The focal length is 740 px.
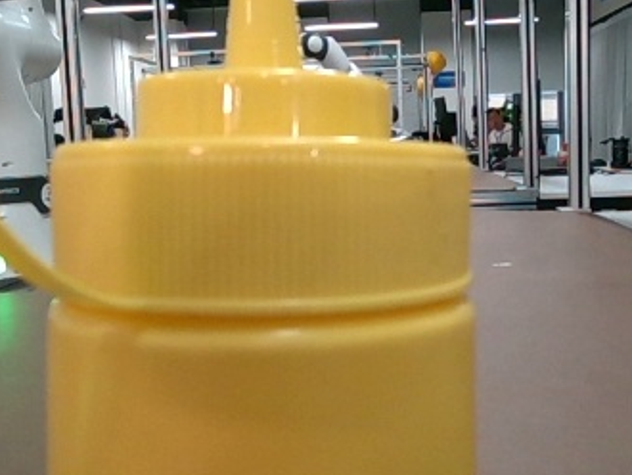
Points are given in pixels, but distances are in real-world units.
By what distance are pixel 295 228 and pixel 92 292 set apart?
24mm

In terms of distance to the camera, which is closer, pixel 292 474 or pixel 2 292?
pixel 292 474

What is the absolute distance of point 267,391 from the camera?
8.0cm

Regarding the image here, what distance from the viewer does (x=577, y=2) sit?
163.7 centimetres

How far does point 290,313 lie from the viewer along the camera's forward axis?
0.081 meters

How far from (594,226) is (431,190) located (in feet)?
4.602

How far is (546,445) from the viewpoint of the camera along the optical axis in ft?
1.429

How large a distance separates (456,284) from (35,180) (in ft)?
3.548

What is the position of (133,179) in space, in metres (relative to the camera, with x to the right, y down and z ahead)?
(-0.020, -0.007, 0.083)

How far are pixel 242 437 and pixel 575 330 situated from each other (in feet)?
2.142

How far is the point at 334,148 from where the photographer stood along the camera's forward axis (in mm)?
84

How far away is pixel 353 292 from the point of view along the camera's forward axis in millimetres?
83

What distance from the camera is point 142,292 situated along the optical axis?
83 millimetres

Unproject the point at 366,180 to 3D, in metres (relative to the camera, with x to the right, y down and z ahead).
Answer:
(0.006, -0.006, 0.084)

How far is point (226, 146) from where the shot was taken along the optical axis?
0.268ft

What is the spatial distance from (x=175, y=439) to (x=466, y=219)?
0.150ft

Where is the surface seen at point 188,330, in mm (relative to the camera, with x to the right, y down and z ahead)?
(-14, 10, 82)

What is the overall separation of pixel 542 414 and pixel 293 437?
0.440 metres

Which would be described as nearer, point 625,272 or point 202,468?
point 202,468

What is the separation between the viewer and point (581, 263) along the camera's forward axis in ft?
3.329

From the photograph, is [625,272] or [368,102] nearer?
[368,102]
